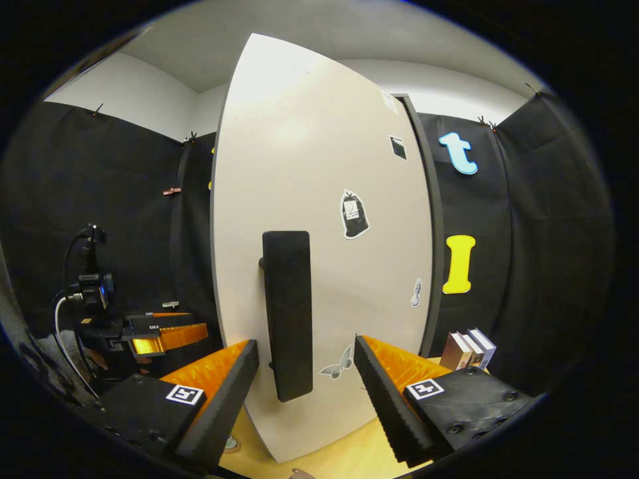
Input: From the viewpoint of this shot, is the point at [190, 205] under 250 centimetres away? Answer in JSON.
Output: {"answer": true}
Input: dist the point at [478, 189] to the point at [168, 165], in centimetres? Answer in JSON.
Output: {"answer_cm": 169.3}
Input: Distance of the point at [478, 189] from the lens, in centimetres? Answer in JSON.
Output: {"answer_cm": 80.6}
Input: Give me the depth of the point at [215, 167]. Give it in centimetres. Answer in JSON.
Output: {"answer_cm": 11.5}
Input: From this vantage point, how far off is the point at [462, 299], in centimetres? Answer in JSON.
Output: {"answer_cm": 82.9}
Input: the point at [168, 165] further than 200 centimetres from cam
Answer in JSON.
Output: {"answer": false}
